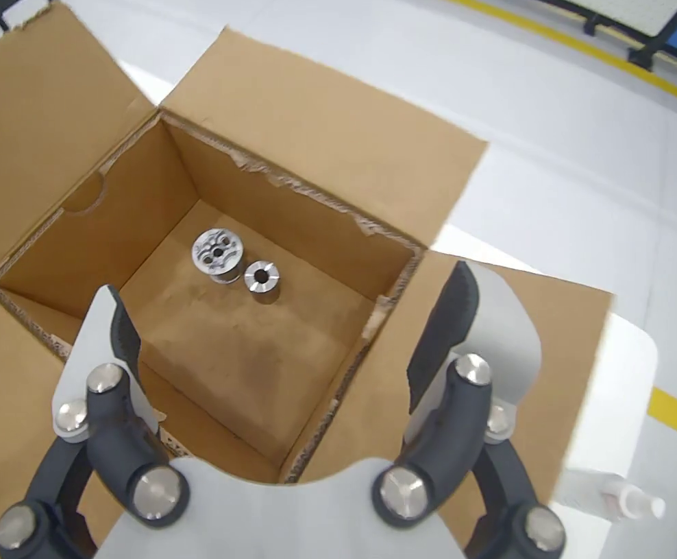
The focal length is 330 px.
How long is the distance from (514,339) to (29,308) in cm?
36.0

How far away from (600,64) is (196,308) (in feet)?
7.580

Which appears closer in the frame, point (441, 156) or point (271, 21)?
point (441, 156)

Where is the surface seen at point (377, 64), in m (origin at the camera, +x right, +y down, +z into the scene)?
(0.189, -1.008, 1.519)

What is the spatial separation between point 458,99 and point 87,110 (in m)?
1.582

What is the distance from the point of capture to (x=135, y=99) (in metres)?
0.288

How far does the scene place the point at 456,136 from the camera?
0.319m

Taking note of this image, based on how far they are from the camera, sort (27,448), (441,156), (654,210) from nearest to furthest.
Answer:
(27,448) → (441,156) → (654,210)

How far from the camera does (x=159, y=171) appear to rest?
350 mm

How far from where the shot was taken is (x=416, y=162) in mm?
310

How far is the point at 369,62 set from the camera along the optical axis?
1.517 m

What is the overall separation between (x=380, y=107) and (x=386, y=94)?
17 mm

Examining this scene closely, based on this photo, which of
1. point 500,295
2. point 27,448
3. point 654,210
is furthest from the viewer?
point 654,210

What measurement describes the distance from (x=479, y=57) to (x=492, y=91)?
0.239 metres

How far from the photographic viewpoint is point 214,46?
33.0 cm

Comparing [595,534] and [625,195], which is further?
[625,195]

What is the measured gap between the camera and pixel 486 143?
1.047ft

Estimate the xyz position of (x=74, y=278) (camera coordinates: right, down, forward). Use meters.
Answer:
(-0.284, 0.003, 0.324)

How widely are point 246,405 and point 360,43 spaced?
1764mm

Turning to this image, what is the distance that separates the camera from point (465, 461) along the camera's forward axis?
7.2 centimetres

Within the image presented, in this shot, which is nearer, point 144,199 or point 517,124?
point 144,199

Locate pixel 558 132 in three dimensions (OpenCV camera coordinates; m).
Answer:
(0.962, -0.630, 1.484)

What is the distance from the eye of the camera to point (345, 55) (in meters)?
1.518
